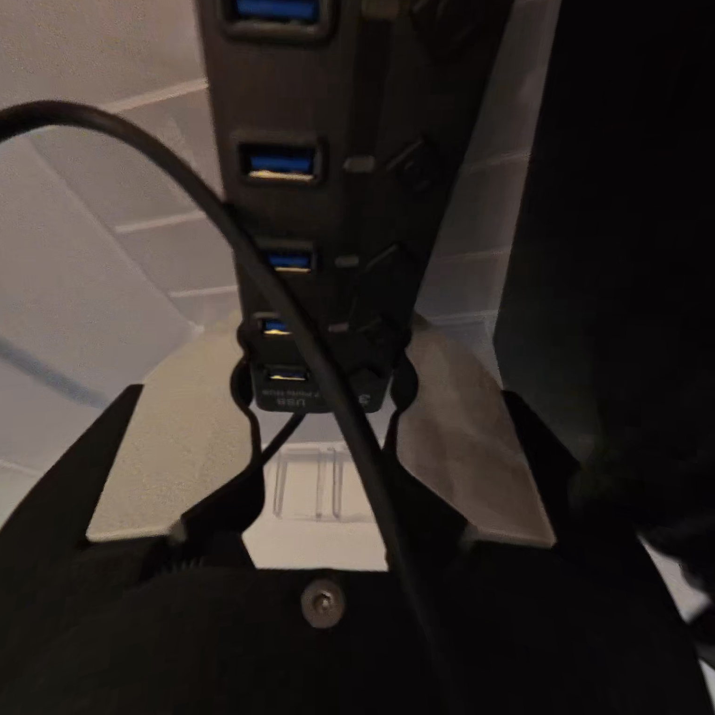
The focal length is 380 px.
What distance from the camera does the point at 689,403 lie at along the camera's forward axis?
68 mm

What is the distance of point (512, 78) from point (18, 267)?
7.08 inches

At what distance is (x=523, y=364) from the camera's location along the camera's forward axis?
14.3cm

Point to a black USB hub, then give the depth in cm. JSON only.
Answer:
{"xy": [316, 108], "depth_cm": 5.8}

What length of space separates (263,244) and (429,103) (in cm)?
3.9

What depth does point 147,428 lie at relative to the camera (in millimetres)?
77

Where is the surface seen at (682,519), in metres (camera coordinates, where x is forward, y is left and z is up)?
(0.061, -0.047, -0.023)

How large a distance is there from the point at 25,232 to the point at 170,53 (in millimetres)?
90

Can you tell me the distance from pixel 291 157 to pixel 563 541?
0.258 ft

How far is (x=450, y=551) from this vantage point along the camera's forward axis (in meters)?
0.068

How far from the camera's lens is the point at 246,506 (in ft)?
0.238

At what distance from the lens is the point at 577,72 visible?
8.0cm

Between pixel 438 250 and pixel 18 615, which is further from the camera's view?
pixel 438 250

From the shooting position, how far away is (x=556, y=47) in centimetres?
8.1

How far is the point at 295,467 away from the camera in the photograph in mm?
335

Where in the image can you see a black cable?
(151, 147)

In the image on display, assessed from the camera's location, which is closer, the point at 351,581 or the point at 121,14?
the point at 351,581

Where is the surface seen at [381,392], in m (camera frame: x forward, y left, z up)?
(0.122, -0.007, -0.011)

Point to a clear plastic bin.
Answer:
(311, 489)
